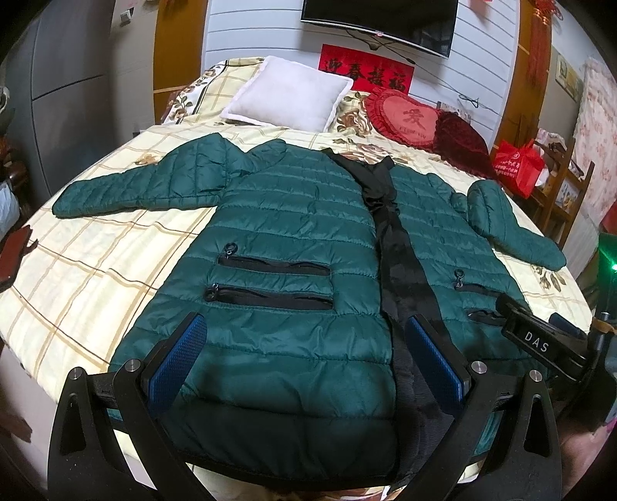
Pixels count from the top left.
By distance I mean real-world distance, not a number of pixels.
Input: Checking: how far is the spot at pixel (x=133, y=176) from the spot at pixel (x=365, y=169)?
Output: Around 44.3 centimeters
Input: how far apart the spot at pixel (x=117, y=306) and the spot at pixel (x=405, y=314)
Output: Around 29.1 centimeters
Input: Which has the larger depth value, the spot at pixel (x=117, y=306) or the spot at pixel (x=202, y=384)?
Output: The spot at pixel (x=117, y=306)
Input: What is the true 3D distance from the spot at pixel (x=317, y=303) to the spot at pixel (x=430, y=169)?
Output: Around 65.3 centimeters
Input: How far back from the lens is the spot at pixel (x=317, y=303)?
Output: Around 19.2 centimeters
